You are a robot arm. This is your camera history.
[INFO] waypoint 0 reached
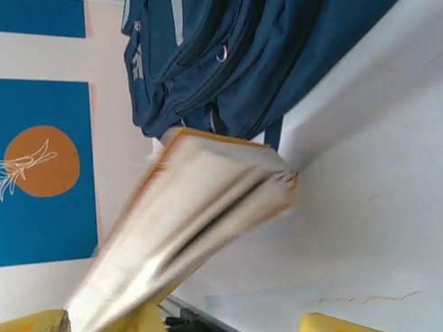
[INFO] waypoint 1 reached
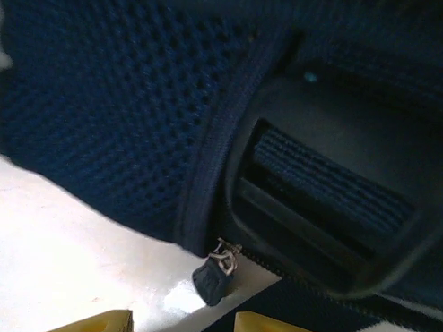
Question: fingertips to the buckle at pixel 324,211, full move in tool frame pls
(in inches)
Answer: right by 0.9 inches, then up by 1.7 inches, then back by 0.6 inches

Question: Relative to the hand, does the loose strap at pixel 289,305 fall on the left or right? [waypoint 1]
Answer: right

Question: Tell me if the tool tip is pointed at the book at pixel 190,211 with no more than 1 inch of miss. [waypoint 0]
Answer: yes

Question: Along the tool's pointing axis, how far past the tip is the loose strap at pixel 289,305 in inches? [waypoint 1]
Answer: 0.7 inches

